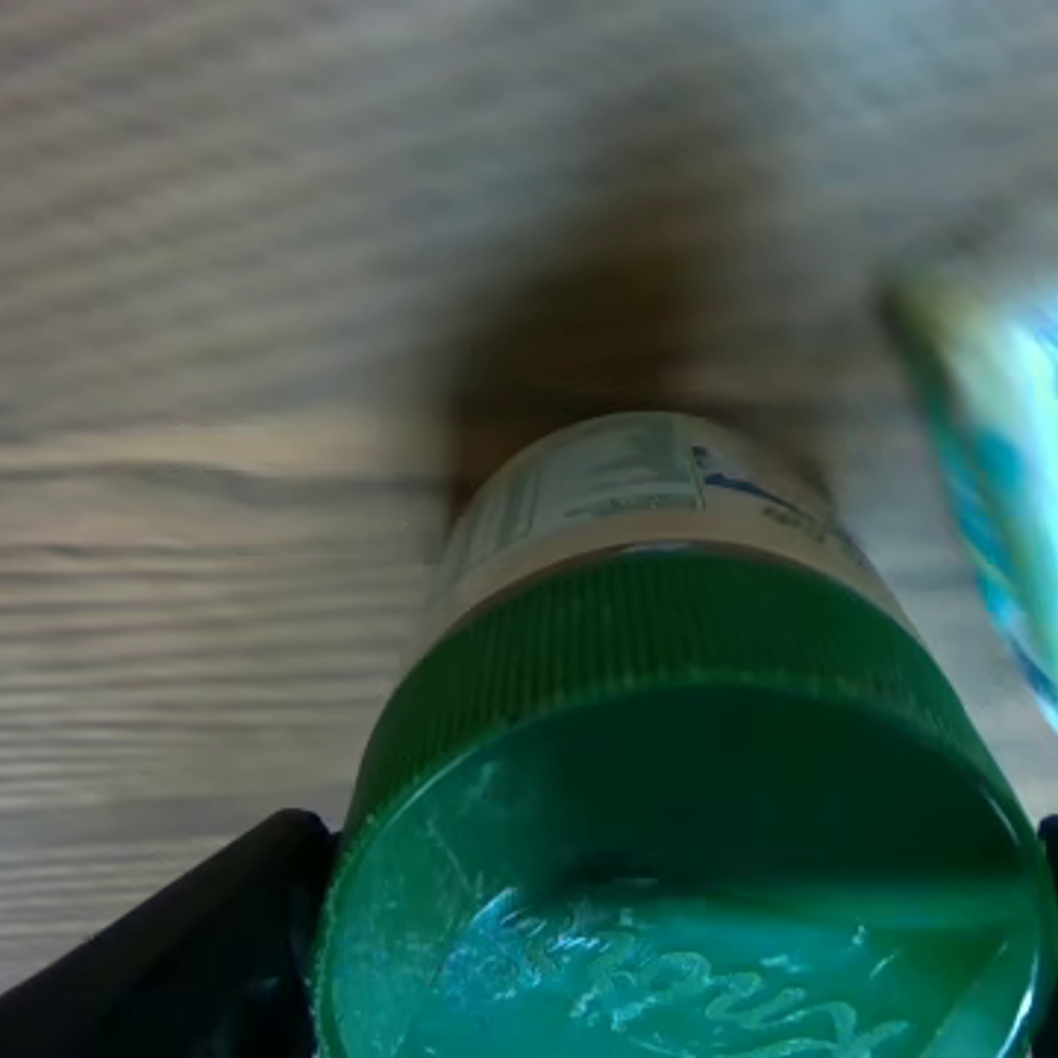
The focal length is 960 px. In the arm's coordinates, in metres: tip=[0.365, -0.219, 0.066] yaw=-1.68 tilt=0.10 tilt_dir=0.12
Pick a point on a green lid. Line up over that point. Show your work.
Green lid: pixel (695, 856)
Spot straight below the gripper: (652, 869)
Gap right in the image ≈ 0.004 m
Gap up in the image ≈ 0.015 m
Image right, in the arm's axes = (cos(yaw), sin(yaw)) = (cos(-1.68), sin(-1.68)) = (-0.109, -0.994)
Image up, in the arm's axes = (-sin(yaw), cos(yaw)) = (0.994, -0.109)
Move = gap right · image right + gap up · image up = 0.004 · (-0.109, -0.994) + 0.015 · (0.994, -0.109) = (0.014, -0.006) m
Target = tip + move = (0.365, -0.219) + (0.014, -0.006) = (0.379, -0.225) m
Length of the move = √(0.014² + (-0.006)²) = 0.015 m
Already lined up (within 0.02 m)? 0.015 < 0.02, so yes
